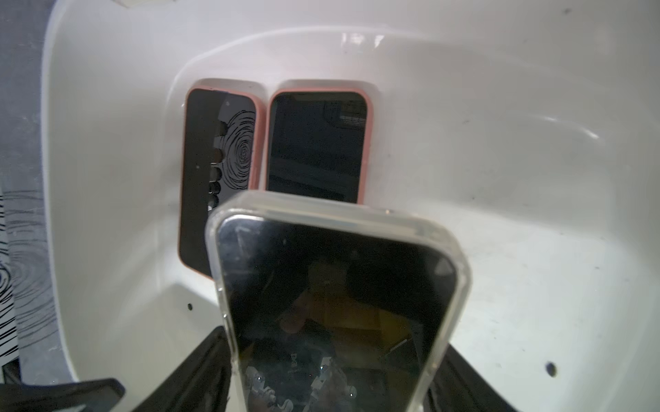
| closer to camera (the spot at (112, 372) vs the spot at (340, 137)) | The spot at (340, 137) |
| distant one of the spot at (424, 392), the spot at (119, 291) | The spot at (119, 291) |
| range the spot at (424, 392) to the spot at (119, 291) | 25.1 cm |
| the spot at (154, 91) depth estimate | 18.0 cm |
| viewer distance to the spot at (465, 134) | 13.0 cm |
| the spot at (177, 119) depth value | 20.3 cm |
